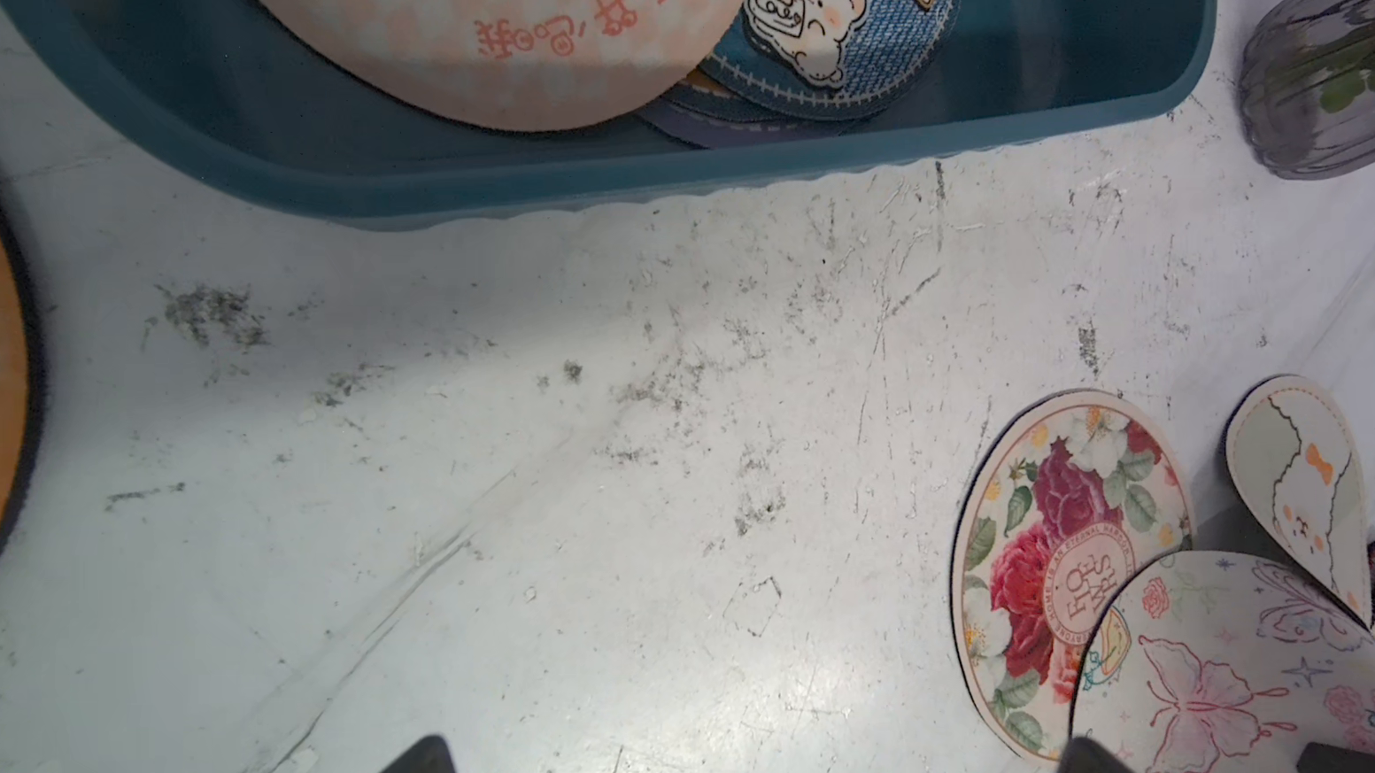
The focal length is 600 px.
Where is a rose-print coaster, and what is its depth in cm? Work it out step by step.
Pixel: (1076, 509)
Opposite edges: (970, 691), (1142, 413)
Span in pixels = √((1142 - 970)² + (691 - 413)²) = 327 px
True span ≈ 16.9 cm
Depth = focal length · true span / span in pixels = 600 · 16.9 / 327 = 31.0 cm
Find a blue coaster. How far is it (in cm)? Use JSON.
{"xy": [845, 18], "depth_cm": 23.4}
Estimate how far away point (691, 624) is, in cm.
22.5
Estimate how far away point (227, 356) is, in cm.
17.0
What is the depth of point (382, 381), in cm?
18.5
